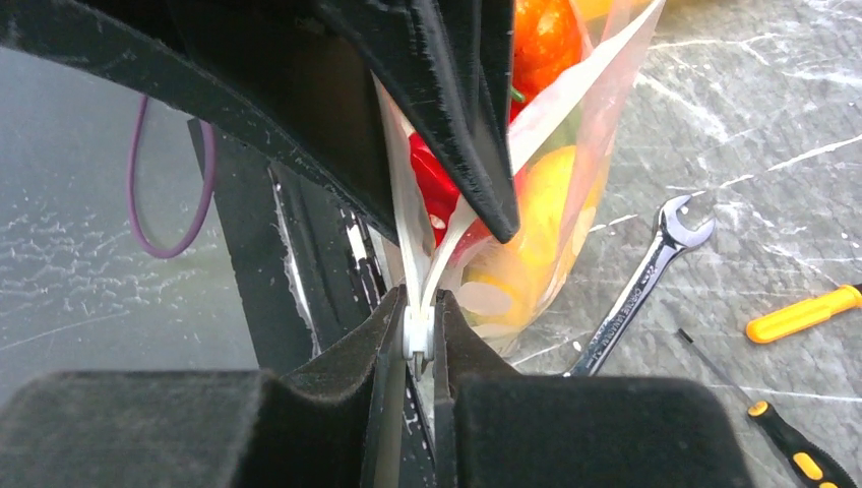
How big is the gap between the gripper tips and the steel wrench? Use a full sentence.
=> The separation between the fingertips and the steel wrench measures 28.0 centimeters.
